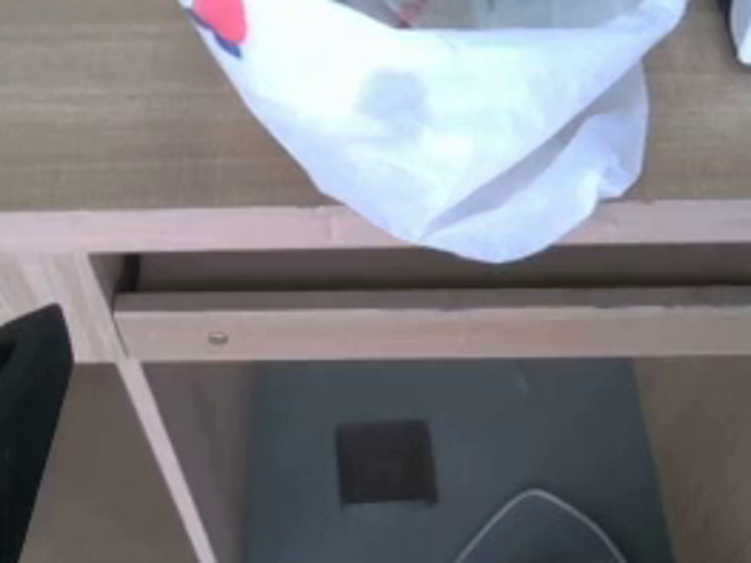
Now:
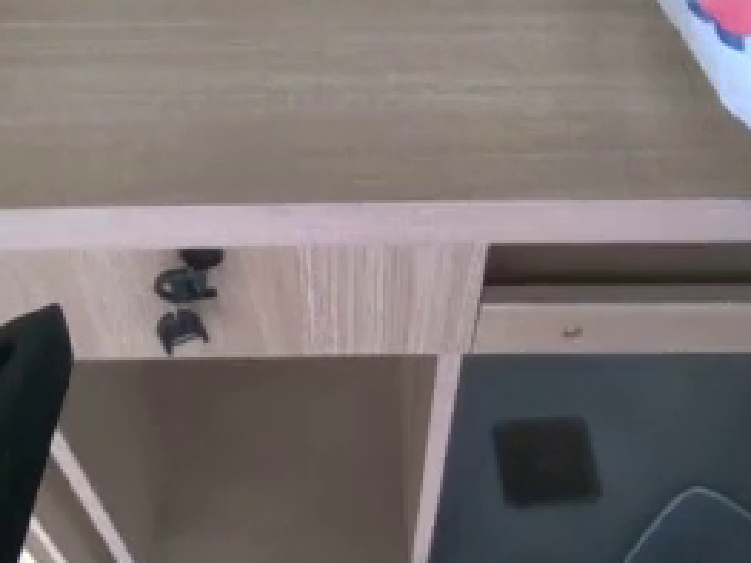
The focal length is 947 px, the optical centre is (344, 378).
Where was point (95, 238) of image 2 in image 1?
out of view
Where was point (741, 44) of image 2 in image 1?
[237, 51]
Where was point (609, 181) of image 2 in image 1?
[171, 189]
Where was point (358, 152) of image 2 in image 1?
out of view
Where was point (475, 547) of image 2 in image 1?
[305, 550]
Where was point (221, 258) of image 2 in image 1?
out of view
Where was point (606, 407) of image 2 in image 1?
[451, 409]
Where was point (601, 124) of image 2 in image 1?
[182, 132]
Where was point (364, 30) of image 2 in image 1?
out of view
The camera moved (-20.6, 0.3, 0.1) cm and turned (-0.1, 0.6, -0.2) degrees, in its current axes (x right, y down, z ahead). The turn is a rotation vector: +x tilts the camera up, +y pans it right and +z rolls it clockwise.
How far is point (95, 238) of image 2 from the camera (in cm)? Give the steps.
Same point in image 1: out of view, so can't triangulate
Estimated depth ≈ 43.7 cm
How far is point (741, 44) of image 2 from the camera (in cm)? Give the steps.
Same point in image 1: (237, 51)
Lens distortion: small
With the camera's turn undone = (237, 51) rotated by (0.1, -0.6, 0.2) degrees = (228, 48)
Shift in x = 228 - 741 = -513 px
Pixels from centre = 228 - 344 = -116 px
Depth = (focal length * move right - pixels from centre * move ahead) / shift = (947 * (-20.6) - (-116) * 0.1) / (-513) = (-19508.2 - (-11.6)) / (-513) = -19496.6 / (-513) = 38.0 cm
